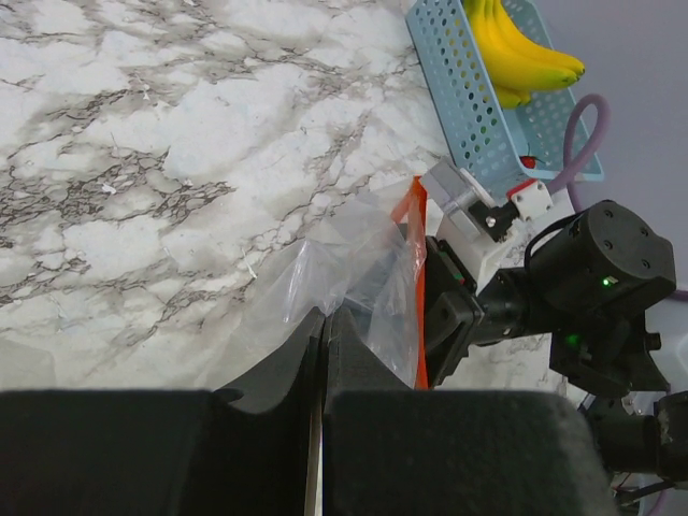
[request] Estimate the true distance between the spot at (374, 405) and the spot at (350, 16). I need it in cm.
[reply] 55.8 cm
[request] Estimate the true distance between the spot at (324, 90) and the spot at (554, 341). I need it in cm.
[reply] 32.3 cm
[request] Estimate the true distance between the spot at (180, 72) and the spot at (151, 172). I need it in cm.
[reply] 10.0 cm
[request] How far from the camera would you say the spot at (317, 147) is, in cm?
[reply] 40.6 cm
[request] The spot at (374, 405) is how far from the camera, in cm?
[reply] 3.3 cm
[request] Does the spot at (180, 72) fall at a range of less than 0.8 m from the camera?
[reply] yes
